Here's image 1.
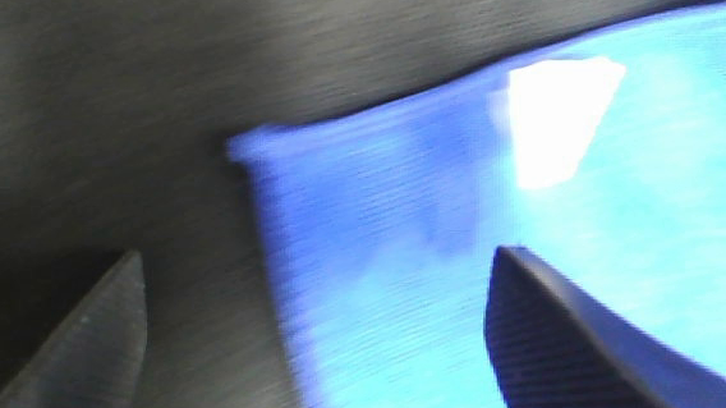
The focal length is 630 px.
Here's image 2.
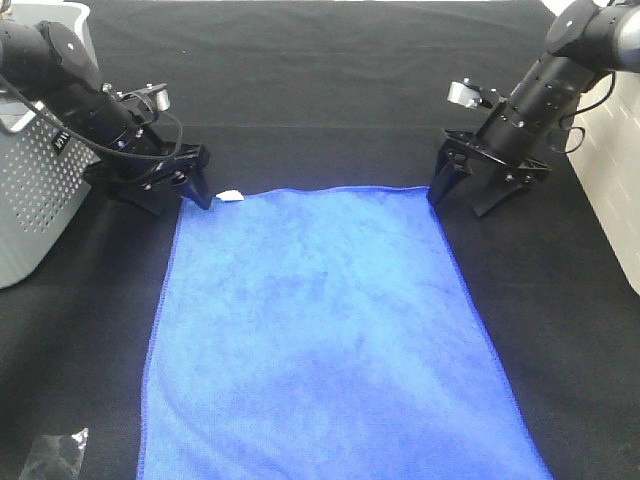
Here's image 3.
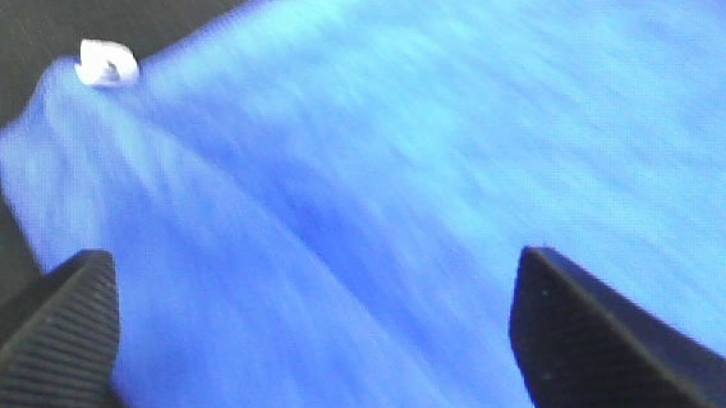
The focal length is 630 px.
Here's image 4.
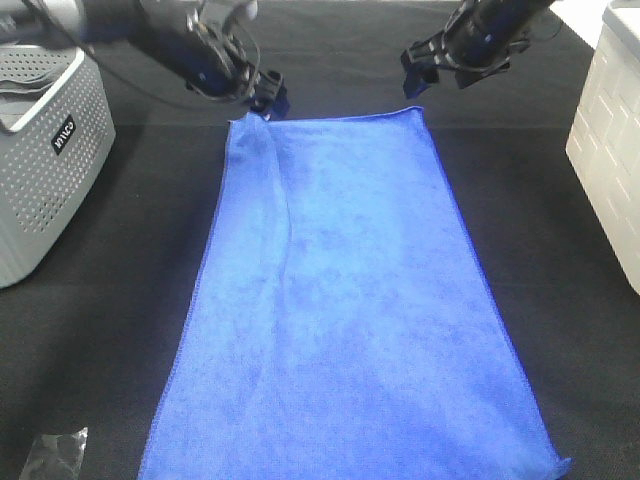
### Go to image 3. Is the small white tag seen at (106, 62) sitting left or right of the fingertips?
left

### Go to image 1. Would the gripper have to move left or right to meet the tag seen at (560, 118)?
right

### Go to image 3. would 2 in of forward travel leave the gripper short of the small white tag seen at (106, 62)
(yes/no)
yes

